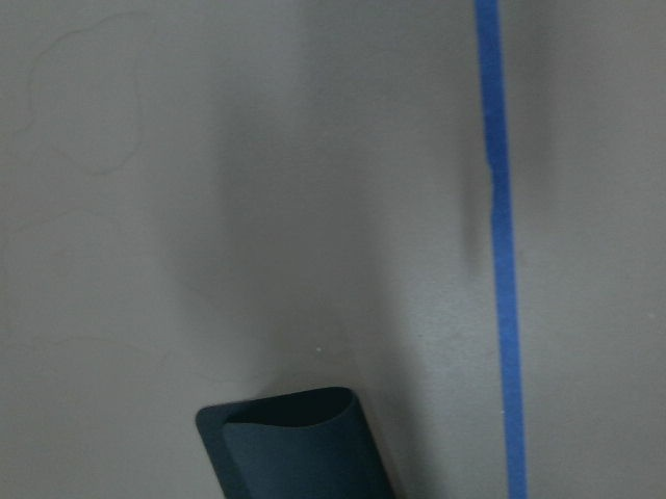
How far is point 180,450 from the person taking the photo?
0.952ft

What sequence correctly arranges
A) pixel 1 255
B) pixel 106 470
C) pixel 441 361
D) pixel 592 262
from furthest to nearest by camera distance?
pixel 106 470, pixel 1 255, pixel 441 361, pixel 592 262

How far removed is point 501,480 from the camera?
26.4cm

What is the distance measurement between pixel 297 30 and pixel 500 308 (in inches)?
6.48

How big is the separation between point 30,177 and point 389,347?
0.213 metres

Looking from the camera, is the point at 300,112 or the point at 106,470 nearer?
the point at 300,112

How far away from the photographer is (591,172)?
217 millimetres

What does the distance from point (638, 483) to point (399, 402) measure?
5.23 inches

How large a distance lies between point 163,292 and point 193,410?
73 mm

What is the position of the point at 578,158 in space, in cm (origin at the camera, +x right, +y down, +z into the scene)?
(11.0, -4.0, 21.6)

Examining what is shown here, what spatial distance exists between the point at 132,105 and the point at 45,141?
54 mm

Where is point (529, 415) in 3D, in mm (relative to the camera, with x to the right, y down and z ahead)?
(103, 88, 252)

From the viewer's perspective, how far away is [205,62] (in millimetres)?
229

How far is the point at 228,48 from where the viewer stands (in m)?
0.226

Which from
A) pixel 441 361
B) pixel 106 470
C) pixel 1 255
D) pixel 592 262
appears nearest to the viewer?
pixel 592 262

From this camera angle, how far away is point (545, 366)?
0.799ft

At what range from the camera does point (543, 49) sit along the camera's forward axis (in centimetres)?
20.7

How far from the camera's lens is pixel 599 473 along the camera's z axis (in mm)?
255

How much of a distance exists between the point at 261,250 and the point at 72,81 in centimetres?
12.7

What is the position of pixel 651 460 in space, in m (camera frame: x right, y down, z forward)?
(0.166, 0.111, 0.249)

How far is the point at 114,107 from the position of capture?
0.791 ft

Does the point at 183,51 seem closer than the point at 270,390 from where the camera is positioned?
Yes

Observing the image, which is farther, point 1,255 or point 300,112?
point 1,255
